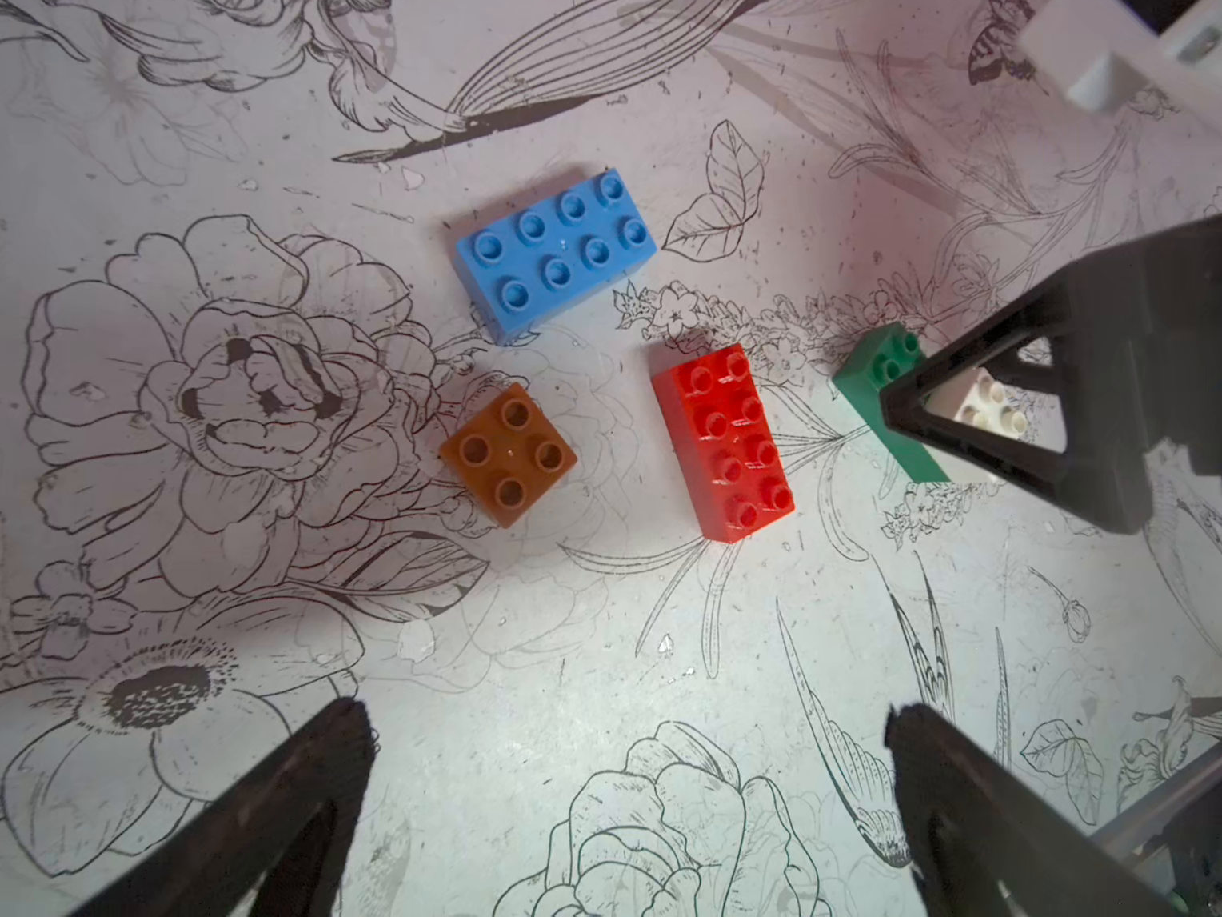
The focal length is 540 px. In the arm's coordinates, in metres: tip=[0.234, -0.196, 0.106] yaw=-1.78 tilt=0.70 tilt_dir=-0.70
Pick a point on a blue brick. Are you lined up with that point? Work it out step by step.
Blue brick: at (555, 252)
Spot straight below the gripper: (528, 623)
Gap right in the image ~ 0.002 m
Gap up in the image ~ 0.117 m
Image right, in the arm's axes = (cos(yaw), sin(yaw)) = (cos(-1.78), sin(-1.78)) = (-0.208, -0.978)
Image up, in the arm's axes = (-sin(yaw), cos(yaw)) = (0.978, -0.208)
Move = gap right * image right + gap up * image up = 0.002 * (-0.208, -0.978) + 0.117 * (0.978, -0.208) = (0.114, -0.026) m
Target = tip + move = (0.234, -0.196) + (0.114, -0.026) = (0.348, -0.222) m
Length of the move = sqrt(0.114**2 + (-0.026)**2) = 0.117 m
Lined up (within 0.02 m)? 0.117 >= 0.02, so no
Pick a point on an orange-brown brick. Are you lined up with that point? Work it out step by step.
Orange-brown brick: at (508, 454)
Spot straight below the gripper: (528, 623)
Gap right in the image ~ -0.011 m
Gap up in the image ~ 0.053 m
Image right, in the arm's axes = (cos(yaw), sin(yaw)) = (cos(-1.78), sin(-1.78)) = (-0.208, -0.978)
Image up, in the arm's axes = (-sin(yaw), cos(yaw)) = (0.978, -0.208)
Move = gap right * image right + gap up * image up = -0.011 * (-0.208, -0.978) + 0.053 * (0.978, -0.208) = (0.054, 0.000) m
Target = tip + move = (0.234, -0.196) + (0.054, 0.000) = (0.288, -0.196) m
Length of the move = sqrt(0.054**2 + 0.000**2) = 0.054 m
Lined up (within 0.02 m)? 0.054 >= 0.02, so no
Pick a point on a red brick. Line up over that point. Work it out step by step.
Red brick: at (726, 438)
Spot straight below the gripper: (528, 623)
Gap right in the image ~ 0.067 m
Gap up in the image ~ 0.061 m
Image right, in the arm's axes = (cos(yaw), sin(yaw)) = (cos(-1.78), sin(-1.78)) = (-0.208, -0.978)
Image up, in the arm's axes = (-sin(yaw), cos(yaw)) = (0.978, -0.208)
Move = gap right * image right + gap up * image up = 0.067 * (-0.208, -0.978) + 0.061 * (0.978, -0.208) = (0.046, -0.078) m
Target = tip + move = (0.234, -0.196) + (0.046, -0.078) = (0.280, -0.274) m
Length of the move = sqrt(0.046**2 + (-0.078)**2) = 0.091 m
Lined up to begin with (within 0.02 m)? 0.091 >= 0.02, so no
